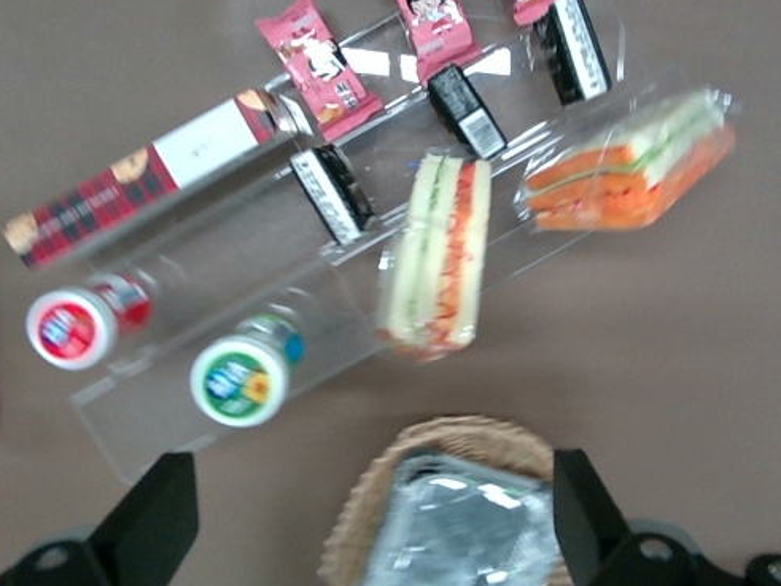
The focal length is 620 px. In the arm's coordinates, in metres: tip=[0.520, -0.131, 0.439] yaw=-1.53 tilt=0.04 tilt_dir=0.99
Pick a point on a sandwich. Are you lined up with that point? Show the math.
Sandwich: at (435, 261)
Spot straight below the gripper: (414, 301)
Gap right in the picture ≈ 0.012 m
Gap up in the picture ≈ 0.020 m
Picture right, in the arm's axes = (cos(yaw), sin(yaw)) = (cos(-1.53), sin(-1.53)) = (0.041, -0.999)
Picture up, in the arm's axes = (-sin(yaw), cos(yaw)) = (0.999, 0.041)
Move = gap right · picture right + gap up · picture up = 0.012 · (0.041, -0.999) + 0.020 · (0.999, 0.041) = (0.020, -0.011) m
New position = tip + move = (0.520, -0.131) + (0.020, -0.011) = (0.540, -0.142) m
Distance to move = √(0.020² + (-0.011)²) = 0.023 m
Lined up (within 0.02 m)? 0.023 ≥ 0.02, so no
